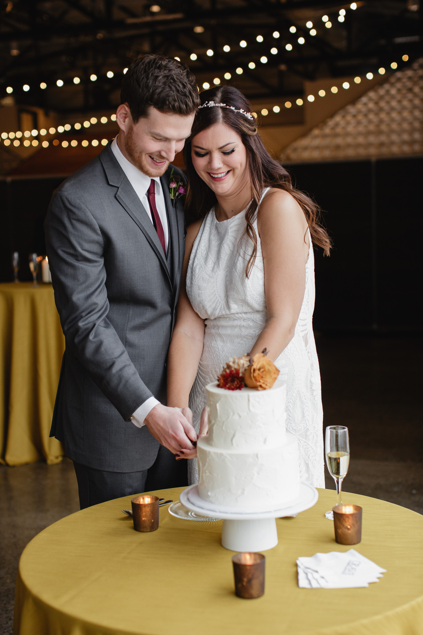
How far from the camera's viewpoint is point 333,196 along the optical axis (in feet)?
29.6

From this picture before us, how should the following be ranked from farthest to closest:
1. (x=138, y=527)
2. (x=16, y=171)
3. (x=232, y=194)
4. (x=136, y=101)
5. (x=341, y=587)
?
1. (x=16, y=171)
2. (x=232, y=194)
3. (x=136, y=101)
4. (x=138, y=527)
5. (x=341, y=587)

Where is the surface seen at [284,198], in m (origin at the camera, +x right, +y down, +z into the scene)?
(0.23, -0.38, 2.05)

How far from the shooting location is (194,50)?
1343 cm

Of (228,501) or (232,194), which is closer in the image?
(228,501)

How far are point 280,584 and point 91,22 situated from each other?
11.1m

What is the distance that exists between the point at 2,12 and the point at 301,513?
10.4 metres

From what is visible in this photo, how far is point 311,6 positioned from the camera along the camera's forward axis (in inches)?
356

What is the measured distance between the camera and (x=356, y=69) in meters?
12.1

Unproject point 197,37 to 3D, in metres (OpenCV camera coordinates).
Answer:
(-0.31, -5.98, 13.67)

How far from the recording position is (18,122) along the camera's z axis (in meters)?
11.3

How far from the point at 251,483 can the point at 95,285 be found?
78cm

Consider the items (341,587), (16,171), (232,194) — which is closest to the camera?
(341,587)

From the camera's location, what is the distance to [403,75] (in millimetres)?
8635

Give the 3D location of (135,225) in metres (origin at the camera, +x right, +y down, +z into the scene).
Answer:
(-0.22, -0.27, 1.89)

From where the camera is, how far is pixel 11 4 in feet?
32.6

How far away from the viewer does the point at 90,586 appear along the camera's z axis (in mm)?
1253

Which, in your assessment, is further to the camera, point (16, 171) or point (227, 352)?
point (16, 171)

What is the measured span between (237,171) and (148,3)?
10.4 metres

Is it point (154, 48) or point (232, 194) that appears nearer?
point (232, 194)

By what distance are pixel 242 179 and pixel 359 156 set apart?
7263 mm

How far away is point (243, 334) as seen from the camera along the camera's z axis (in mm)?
2096

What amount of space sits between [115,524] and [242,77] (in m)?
14.7
